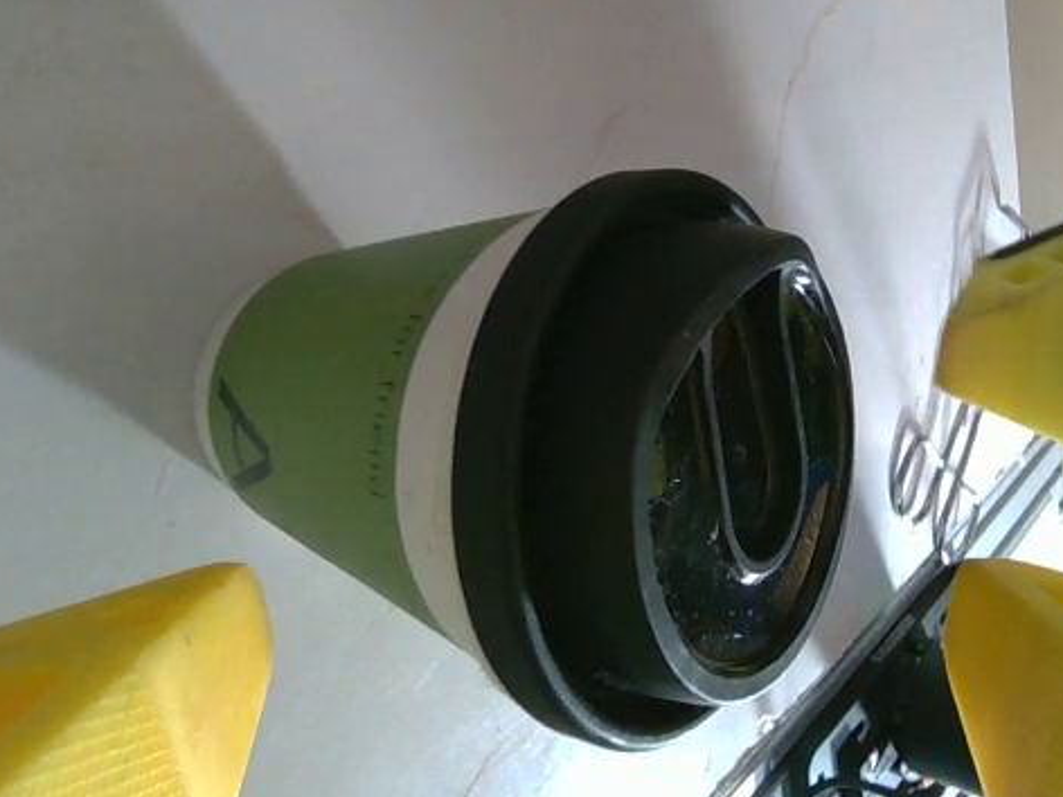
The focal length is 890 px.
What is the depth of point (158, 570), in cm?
19.1
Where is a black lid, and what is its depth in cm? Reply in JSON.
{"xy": [651, 435], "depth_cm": 10.9}
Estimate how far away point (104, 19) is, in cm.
18.2
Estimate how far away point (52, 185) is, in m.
0.17
